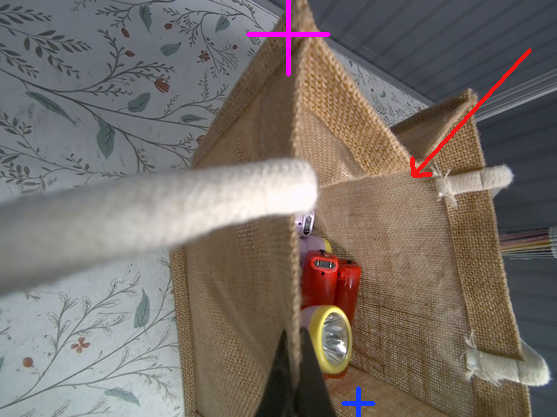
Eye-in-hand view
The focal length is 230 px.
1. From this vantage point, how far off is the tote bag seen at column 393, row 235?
22.9 centimeters
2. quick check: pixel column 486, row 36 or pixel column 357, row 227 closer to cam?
Pixel column 357, row 227
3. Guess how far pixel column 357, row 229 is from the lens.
27.2 centimeters
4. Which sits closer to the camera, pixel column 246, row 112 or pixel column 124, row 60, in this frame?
Pixel column 246, row 112
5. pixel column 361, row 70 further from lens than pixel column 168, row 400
Yes
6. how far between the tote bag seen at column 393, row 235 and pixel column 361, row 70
40.6 centimeters
